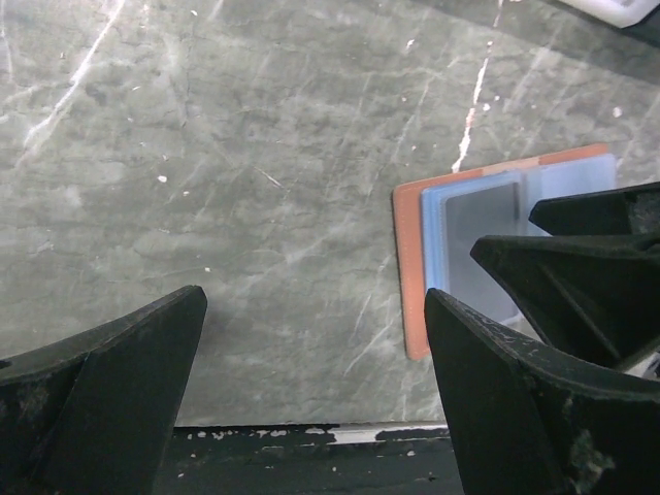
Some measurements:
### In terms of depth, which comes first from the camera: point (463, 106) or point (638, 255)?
Between point (463, 106) and point (638, 255), the one more in the foreground is point (638, 255).

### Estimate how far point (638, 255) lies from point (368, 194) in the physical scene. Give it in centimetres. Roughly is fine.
The distance separating point (368, 194) and point (638, 255) is roughly 12cm.

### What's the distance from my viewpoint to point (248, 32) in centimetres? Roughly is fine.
The depth of point (248, 32) is 17cm.

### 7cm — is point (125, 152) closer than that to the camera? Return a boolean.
false

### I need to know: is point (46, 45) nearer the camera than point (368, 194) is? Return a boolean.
true

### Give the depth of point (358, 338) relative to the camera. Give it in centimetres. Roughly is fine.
In camera coordinates, point (358, 338) has a depth of 23cm.

